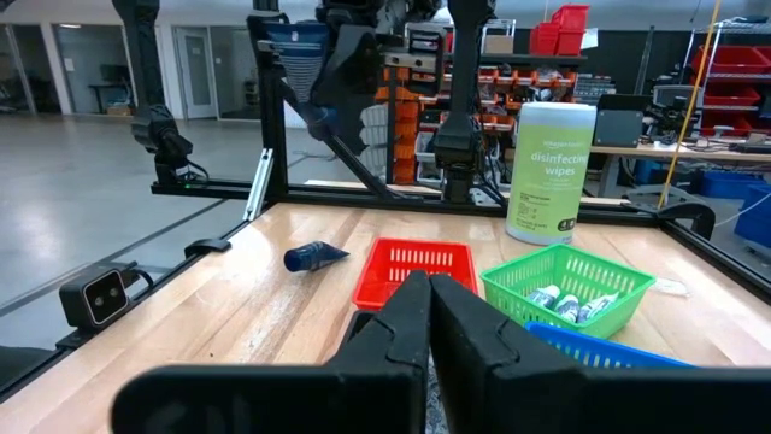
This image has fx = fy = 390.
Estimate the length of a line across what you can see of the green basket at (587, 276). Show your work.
True size ≈ 16.4 cm
Edge pixels: (481, 275), (640, 300)
Apparent size = √((640 − 481)² + (300 − 275)²) = 161 px
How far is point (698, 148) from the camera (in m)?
2.234
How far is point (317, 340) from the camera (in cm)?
38.8
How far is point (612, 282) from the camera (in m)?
0.438
